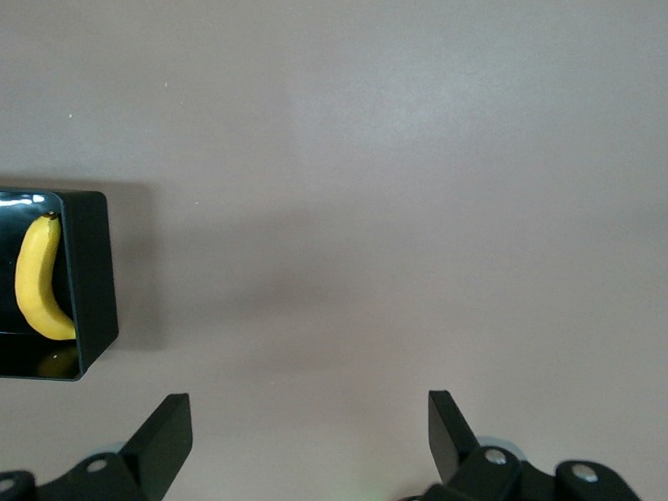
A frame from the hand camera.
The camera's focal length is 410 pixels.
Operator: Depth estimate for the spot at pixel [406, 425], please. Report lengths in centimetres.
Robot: 62.3 cm
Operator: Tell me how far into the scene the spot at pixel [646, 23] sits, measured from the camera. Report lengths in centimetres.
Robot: 48.2 cm
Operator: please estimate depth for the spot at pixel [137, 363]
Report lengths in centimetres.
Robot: 61.3 cm
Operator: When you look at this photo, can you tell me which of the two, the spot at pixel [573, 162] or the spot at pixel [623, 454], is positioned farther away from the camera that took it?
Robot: the spot at pixel [623, 454]
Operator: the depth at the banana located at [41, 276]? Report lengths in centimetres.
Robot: 52.6 cm
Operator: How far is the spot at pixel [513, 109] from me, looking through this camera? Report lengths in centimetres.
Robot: 51.0 cm
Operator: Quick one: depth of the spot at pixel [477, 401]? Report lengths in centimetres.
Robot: 60.9 cm
